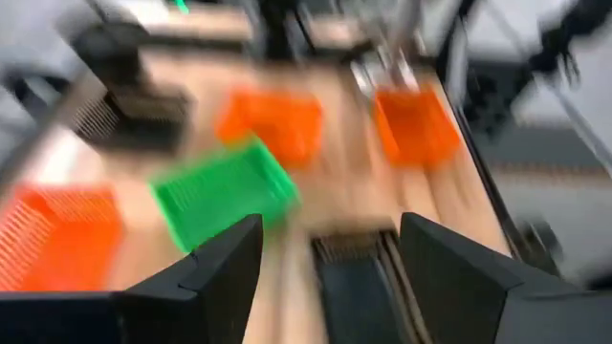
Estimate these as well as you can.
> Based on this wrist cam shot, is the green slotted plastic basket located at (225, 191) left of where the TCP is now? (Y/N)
Y.
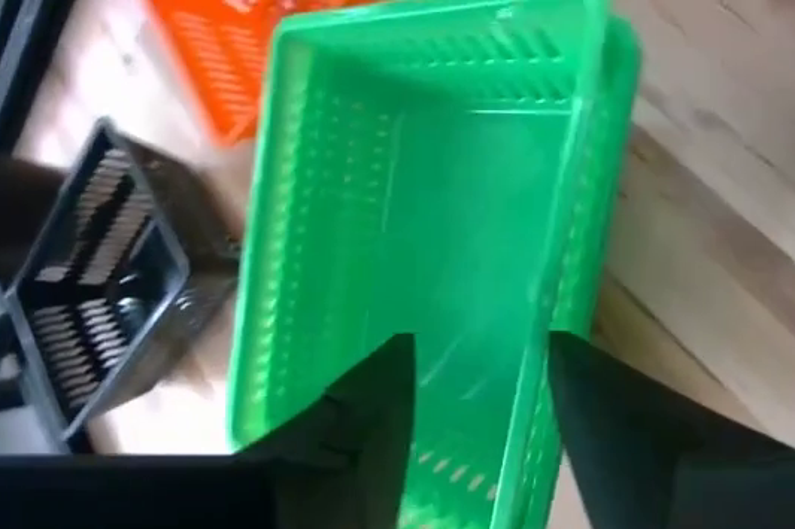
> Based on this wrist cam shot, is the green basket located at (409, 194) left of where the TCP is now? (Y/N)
Y.
